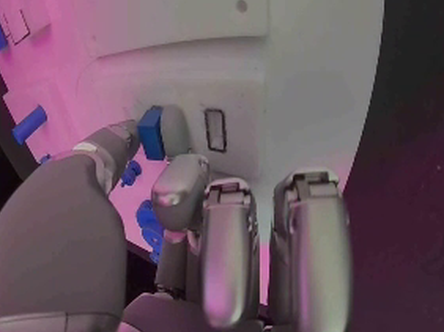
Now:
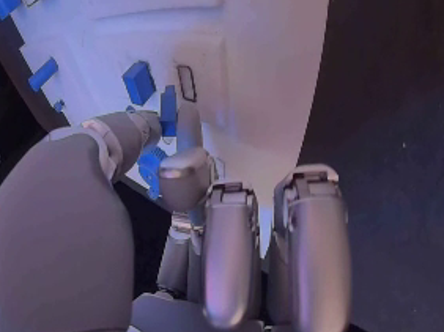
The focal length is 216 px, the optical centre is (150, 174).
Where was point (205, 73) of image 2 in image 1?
[241, 117]
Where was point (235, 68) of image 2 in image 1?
[275, 110]
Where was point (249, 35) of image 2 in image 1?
[296, 71]
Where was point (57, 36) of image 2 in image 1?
[47, 81]
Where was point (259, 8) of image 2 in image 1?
[309, 39]
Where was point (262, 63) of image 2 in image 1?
[307, 103]
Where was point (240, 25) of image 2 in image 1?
[285, 60]
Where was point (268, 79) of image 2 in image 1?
[313, 120]
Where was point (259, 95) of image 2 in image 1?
[300, 139]
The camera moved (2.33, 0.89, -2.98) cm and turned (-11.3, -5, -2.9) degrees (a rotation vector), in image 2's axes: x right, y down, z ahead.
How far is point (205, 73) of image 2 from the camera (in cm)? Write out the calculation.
Same point in image 1: (241, 117)
Lens distortion: too large to triangulate
Depth by eye ~ 12.2 cm
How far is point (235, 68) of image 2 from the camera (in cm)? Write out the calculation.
Same point in image 1: (275, 110)
Lens distortion: too large to triangulate
Depth by eye ~ 11.3 cm
